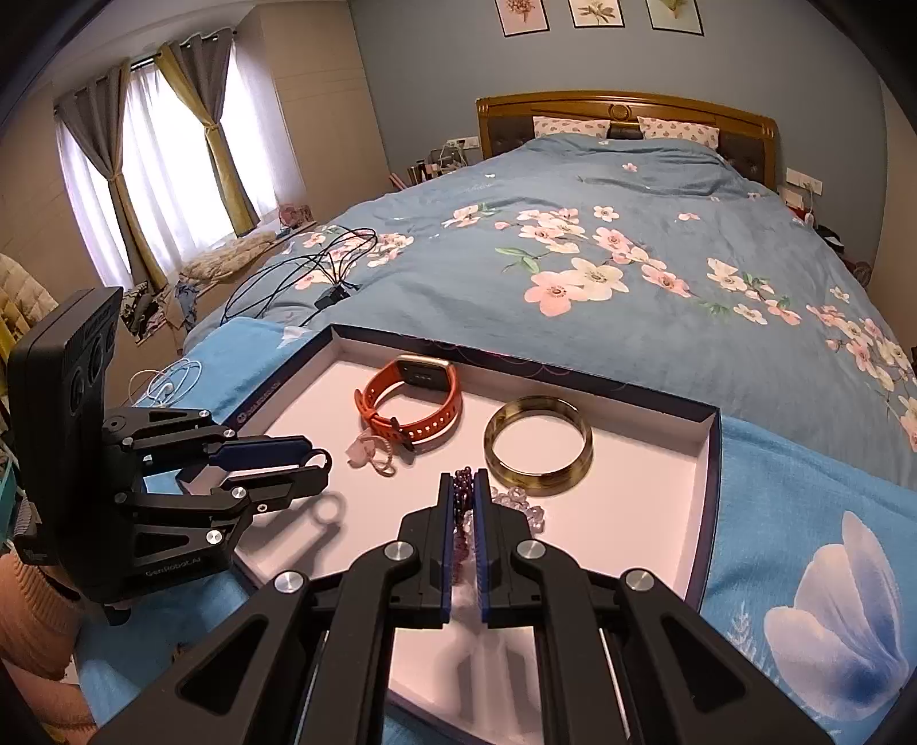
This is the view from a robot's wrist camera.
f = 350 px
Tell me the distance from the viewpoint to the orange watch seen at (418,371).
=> The depth is 239 mm.
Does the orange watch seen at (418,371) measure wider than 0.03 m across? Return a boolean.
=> True
